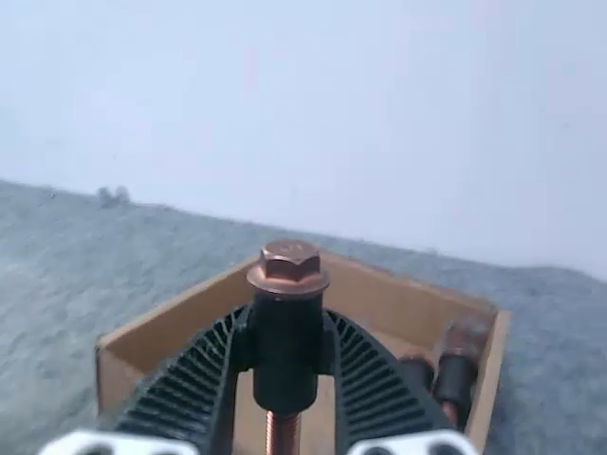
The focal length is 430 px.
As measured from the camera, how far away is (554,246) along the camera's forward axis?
39.1 cm

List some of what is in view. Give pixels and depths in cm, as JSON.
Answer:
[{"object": "black sleeve", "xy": [285, 365], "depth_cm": 11.4}, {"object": "copper bolt", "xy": [287, 265], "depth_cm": 10.8}]

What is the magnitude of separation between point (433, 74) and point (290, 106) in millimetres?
135

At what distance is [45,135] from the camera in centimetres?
49.6

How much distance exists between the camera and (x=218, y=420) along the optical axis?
0.082 m

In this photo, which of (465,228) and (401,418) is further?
(465,228)

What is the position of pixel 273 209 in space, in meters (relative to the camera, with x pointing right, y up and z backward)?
(-0.042, 0.019, -0.453)

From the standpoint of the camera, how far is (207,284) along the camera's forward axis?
0.801 ft

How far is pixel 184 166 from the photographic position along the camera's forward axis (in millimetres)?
464

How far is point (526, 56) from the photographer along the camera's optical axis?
351 mm

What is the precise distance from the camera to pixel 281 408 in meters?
0.119

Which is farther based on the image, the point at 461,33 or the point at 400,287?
the point at 461,33

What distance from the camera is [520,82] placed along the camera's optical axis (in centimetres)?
35.8

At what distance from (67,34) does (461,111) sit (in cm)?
40.8

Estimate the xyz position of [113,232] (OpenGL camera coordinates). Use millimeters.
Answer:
(-190, -4, -409)

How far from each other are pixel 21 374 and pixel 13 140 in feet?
1.283

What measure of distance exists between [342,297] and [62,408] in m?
0.170

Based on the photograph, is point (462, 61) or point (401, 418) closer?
point (401, 418)
